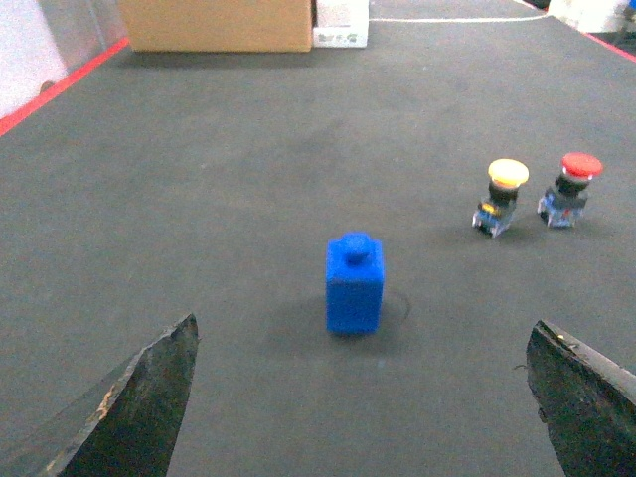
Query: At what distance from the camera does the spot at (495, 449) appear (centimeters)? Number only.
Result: 28.8
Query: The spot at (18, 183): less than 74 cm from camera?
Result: yes
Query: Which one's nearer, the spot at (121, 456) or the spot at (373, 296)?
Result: spot at (121, 456)
